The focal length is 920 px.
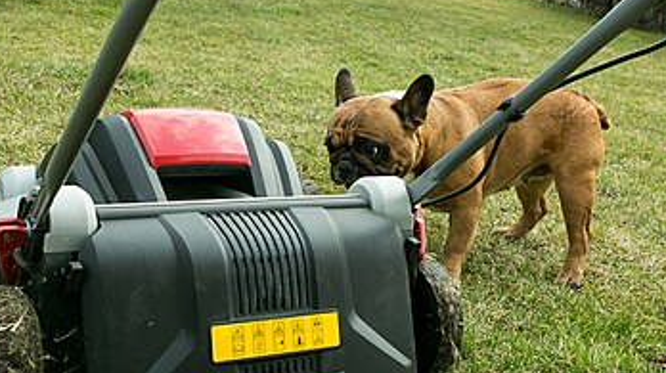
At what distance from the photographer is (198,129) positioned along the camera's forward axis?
242cm

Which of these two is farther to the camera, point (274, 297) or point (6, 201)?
point (6, 201)

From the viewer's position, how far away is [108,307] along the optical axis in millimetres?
1832

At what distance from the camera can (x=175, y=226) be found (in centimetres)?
195

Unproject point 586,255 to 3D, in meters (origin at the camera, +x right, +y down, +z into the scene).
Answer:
(1.01, 0.27, 3.67)

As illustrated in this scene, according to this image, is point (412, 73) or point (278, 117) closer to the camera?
point (278, 117)

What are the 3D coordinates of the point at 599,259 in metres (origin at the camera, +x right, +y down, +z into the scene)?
(1.12, 0.31, 3.90)

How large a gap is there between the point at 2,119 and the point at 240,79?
2.28 m

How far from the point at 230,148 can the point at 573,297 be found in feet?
5.21

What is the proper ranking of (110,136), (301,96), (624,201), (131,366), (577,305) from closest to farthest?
(131,366)
(110,136)
(577,305)
(624,201)
(301,96)

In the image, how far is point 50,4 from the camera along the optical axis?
8822 millimetres

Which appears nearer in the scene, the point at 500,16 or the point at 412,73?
the point at 412,73

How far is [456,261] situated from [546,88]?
130 centimetres

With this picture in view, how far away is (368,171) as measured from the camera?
3.12 meters

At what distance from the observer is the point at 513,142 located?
3.45 m

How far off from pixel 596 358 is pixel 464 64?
22.8ft

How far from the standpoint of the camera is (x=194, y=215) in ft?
6.62

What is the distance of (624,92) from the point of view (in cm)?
879

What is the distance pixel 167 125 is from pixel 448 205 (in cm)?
130

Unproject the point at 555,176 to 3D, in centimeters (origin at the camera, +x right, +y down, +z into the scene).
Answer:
(86, -4, 356)

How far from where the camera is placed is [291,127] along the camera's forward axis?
17.5 ft

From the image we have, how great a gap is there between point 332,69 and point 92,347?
5.98m

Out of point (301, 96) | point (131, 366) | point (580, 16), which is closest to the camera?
point (131, 366)
